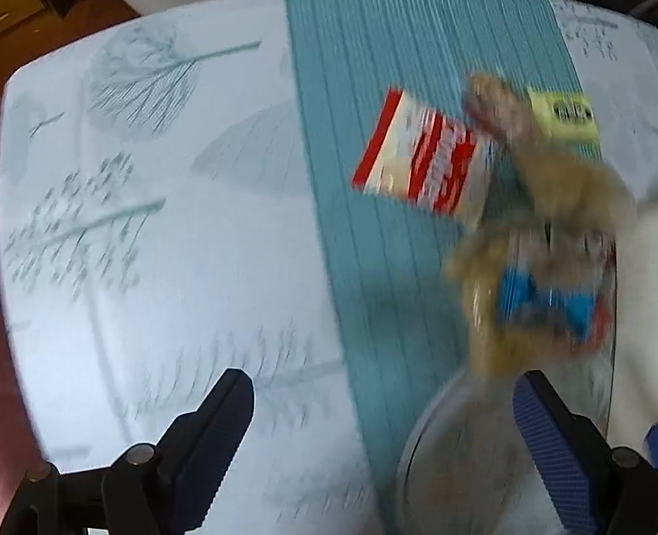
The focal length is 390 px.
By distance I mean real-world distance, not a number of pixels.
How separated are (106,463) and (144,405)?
0.058 meters

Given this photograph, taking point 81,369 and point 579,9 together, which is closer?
point 81,369

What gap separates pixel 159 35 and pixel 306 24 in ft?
0.347

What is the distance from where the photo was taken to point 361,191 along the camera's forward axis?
23.6cm

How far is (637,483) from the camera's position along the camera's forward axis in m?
0.053

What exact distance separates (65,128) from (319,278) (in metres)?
0.209

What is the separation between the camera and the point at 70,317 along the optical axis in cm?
21.5

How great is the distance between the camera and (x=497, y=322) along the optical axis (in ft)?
0.701

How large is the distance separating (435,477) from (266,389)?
0.425 ft

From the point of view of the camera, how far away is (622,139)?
263 millimetres

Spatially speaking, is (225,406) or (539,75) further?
(539,75)

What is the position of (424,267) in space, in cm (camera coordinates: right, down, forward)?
(5.9, 0.0, 23.8)

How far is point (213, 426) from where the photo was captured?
0.090 m

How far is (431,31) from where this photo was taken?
0.246m

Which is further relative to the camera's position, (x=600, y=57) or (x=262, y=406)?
(x=600, y=57)

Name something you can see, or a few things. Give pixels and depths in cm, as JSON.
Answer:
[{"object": "red-and-white cookie packet", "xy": [423, 159], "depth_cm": 23.8}, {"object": "white basket", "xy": [652, 286], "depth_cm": 21.7}, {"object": "blue-labelled packet", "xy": [548, 302], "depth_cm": 20.8}, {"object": "yellow-green packet", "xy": [563, 117], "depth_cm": 23.9}, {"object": "table", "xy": [138, 235], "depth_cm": 22.2}]

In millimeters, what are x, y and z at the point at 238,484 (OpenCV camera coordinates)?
(-62, 137, 222)

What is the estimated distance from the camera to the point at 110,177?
0.221 metres
